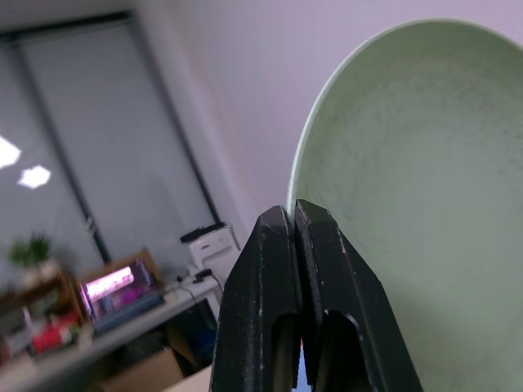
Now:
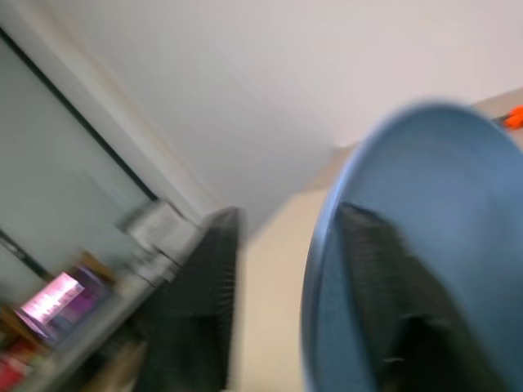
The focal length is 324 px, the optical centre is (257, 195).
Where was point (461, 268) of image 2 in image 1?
out of view
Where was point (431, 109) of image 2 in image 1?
moved
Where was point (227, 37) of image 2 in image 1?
hidden
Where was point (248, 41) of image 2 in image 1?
hidden
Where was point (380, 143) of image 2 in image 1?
moved
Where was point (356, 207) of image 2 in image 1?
on the gripper
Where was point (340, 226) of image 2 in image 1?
on the gripper
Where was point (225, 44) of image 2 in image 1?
hidden
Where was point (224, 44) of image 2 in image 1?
hidden
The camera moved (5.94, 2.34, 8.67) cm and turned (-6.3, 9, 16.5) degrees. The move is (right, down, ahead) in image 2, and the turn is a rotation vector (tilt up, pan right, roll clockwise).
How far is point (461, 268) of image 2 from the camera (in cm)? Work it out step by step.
Same point in image 1: out of view, so can't triangulate
Depth ≈ 14.1 cm
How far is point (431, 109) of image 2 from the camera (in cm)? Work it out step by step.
Same point in image 1: it moved, so can't triangulate
Depth ≈ 13.8 cm
